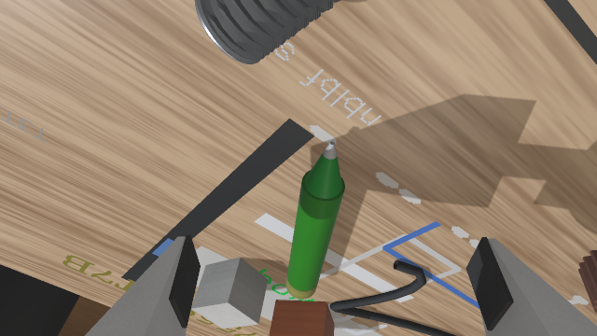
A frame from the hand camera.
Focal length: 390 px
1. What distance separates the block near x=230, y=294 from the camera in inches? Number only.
7.5
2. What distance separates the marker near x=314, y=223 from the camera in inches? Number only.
5.8
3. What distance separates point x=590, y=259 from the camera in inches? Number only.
6.4
